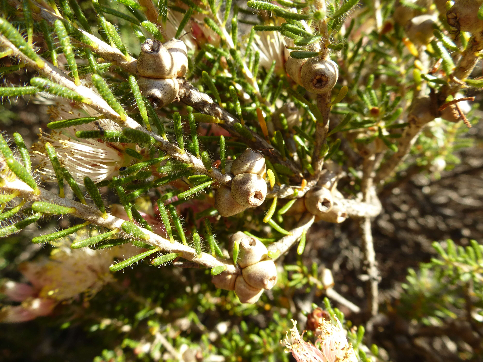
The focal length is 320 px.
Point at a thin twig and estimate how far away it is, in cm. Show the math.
Location: (321, 131)
Opposite edges: (316, 175), (327, 92)
Apparent span = √((327 − 316)² + (175 − 92)²) = 84 px
Real span ≈ 1.3 cm
Distance from the camera = focal length × real span ÷ apparent span = 320 × 1.3 ÷ 84 = 5.0 cm
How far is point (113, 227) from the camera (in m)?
0.04
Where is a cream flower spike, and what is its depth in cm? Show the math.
Location: (79, 150)
Opposite edges: (39, 139), (123, 161)
Apparent span = √((123 − 39)² + (161 − 139)²) = 87 px
Real span ≈ 1.4 cm
Distance from the camera = focal length × real span ÷ apparent span = 320 × 1.4 ÷ 87 = 5.1 cm
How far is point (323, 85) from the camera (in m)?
0.04
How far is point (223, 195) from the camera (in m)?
0.05
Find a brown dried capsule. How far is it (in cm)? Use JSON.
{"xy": [159, 90], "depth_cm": 4.3}
